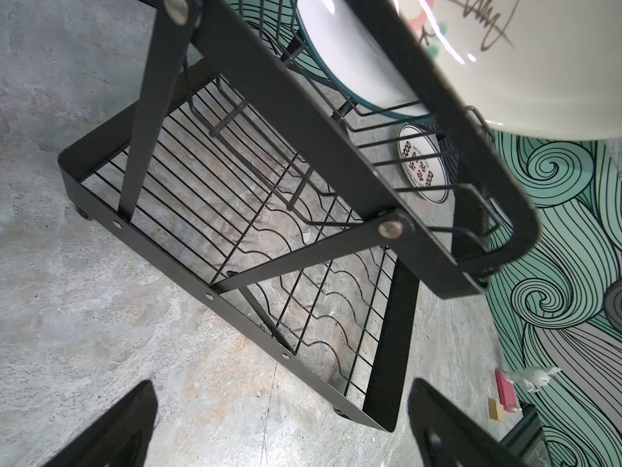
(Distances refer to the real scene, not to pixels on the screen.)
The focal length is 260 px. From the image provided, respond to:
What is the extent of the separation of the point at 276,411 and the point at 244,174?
0.909 ft

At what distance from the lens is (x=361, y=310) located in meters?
0.42

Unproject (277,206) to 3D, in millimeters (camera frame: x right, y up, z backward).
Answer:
(-50, 35, -374)

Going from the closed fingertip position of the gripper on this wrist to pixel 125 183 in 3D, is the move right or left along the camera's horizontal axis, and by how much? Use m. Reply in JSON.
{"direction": "left", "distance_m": 0.105}

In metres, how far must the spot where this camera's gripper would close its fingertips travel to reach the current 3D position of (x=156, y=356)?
0.21

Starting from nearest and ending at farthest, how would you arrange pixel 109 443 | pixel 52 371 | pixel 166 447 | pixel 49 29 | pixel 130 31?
pixel 109 443 < pixel 52 371 < pixel 166 447 < pixel 49 29 < pixel 130 31

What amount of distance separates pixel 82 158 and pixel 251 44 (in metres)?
0.21

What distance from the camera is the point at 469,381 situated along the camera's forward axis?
1.826 ft

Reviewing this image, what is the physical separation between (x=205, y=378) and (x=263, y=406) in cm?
7.5

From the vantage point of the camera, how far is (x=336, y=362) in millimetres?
365

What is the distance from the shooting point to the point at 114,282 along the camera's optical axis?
9.10 inches

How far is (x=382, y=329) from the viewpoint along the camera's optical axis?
15.90 inches

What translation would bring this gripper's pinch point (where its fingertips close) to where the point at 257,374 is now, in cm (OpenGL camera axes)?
(-5.1, -9.9, -20.1)

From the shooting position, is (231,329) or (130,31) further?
(130,31)

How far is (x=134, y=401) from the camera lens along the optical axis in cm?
7.3

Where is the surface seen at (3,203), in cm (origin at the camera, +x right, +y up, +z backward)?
(-26.4, 2.4, -19.7)

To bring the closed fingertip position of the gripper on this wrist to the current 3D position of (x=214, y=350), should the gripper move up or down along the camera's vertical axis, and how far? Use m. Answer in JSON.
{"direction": "down", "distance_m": 0.066}

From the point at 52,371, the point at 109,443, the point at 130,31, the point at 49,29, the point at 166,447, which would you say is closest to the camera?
the point at 109,443

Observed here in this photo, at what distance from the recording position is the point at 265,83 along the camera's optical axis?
3.25 inches

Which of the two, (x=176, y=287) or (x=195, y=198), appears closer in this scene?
(x=176, y=287)

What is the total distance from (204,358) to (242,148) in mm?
258

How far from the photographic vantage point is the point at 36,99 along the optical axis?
0.763ft

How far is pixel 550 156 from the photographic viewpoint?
69.8 cm

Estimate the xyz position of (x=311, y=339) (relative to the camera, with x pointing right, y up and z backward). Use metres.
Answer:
(-0.002, -0.133, -0.350)

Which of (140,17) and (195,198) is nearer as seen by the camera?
(195,198)

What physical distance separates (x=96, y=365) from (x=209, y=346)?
0.327 ft

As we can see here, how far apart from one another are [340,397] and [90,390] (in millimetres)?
241
